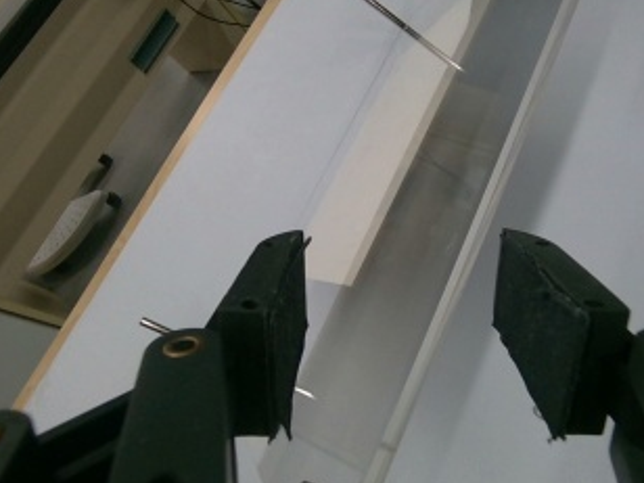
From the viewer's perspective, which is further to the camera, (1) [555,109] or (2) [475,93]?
(2) [475,93]

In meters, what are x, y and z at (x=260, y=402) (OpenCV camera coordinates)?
(-0.010, 0.027, 0.078)

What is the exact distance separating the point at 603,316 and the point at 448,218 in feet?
0.726

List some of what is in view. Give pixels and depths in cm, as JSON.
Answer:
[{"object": "stand", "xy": [404, 335], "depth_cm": 26.3}]

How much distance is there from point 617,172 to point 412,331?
143 millimetres

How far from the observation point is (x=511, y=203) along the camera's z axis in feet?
0.861

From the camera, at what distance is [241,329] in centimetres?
7.5

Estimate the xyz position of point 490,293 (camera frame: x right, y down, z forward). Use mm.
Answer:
(94, 29, 246)

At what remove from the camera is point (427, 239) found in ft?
0.932

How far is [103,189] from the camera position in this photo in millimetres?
2032

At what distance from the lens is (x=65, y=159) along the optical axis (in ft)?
4.490

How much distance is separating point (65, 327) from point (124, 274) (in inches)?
4.35

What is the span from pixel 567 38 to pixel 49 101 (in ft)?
4.557

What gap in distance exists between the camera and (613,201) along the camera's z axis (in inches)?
9.03

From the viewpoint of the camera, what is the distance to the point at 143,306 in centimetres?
42.2

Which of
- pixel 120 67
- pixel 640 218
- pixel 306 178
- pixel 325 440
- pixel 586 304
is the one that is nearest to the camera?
pixel 586 304

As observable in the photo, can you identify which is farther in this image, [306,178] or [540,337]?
[306,178]

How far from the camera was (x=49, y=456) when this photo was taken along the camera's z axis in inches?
2.48
